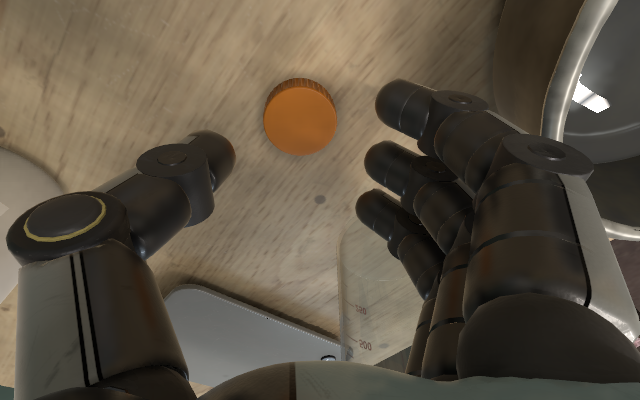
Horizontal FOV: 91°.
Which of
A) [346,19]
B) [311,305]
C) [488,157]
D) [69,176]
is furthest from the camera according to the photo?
[311,305]

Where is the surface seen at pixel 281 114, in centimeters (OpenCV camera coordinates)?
(-2.2, -4.9, 18.1)

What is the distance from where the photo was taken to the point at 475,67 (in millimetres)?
187

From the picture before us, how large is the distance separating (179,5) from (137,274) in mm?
142

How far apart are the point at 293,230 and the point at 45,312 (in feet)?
0.64

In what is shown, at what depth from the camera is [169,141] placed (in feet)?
0.67

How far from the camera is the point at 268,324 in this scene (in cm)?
31.3

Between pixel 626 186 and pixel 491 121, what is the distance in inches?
6.09

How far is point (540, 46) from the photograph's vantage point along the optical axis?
0.12m

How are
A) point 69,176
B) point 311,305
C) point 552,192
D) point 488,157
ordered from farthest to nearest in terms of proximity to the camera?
point 311,305
point 69,176
point 488,157
point 552,192

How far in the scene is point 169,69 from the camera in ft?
0.58

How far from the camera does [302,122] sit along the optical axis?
185 millimetres

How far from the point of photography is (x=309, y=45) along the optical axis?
17.4 cm

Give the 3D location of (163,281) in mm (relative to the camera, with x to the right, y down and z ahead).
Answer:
(-145, 75, 291)

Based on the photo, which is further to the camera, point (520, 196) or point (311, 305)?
point (311, 305)

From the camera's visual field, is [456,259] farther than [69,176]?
No

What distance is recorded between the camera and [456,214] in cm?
11.6

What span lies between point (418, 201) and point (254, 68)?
0.12 metres

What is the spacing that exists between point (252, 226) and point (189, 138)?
0.12 meters

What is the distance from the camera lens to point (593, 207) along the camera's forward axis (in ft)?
0.23

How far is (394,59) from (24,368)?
19.4cm

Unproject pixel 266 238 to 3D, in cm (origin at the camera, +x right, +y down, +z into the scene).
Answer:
(-4.5, 3.2, 26.4)

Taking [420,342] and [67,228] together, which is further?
[420,342]
